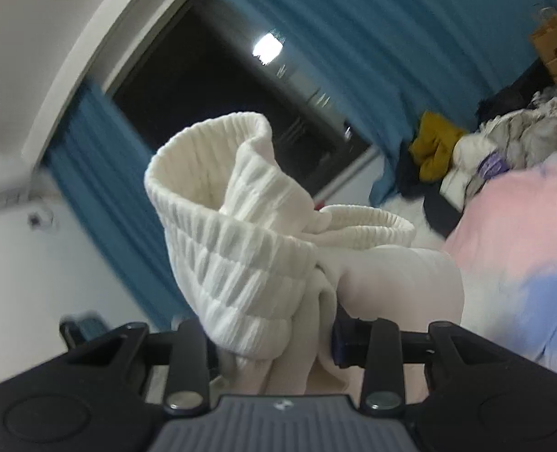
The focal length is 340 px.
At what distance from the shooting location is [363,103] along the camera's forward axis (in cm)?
142.6

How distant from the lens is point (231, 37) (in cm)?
178.9

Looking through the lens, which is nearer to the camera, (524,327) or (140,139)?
(524,327)

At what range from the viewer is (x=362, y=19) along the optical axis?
130.9 centimetres

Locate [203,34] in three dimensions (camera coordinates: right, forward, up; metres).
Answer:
(-0.467, 1.832, 1.183)

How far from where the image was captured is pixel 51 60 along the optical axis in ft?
5.593

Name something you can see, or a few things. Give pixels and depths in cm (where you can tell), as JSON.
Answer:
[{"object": "ribbed cuff", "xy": [234, 236]}, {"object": "bed", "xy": [554, 258], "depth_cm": 33.5}]

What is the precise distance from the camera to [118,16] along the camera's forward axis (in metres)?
1.585

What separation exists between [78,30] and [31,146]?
965mm

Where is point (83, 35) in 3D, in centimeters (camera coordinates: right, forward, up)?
(-126.5, 167.2, 123.0)

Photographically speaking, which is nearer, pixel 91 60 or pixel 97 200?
pixel 91 60

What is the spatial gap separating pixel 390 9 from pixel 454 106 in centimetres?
52.8

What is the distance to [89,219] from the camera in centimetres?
227.5

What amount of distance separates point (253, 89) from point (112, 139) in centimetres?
103.6

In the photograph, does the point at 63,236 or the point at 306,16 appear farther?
the point at 63,236

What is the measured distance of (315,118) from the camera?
1.796 m

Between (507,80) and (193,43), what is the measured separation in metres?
1.772

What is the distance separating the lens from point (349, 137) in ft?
5.728
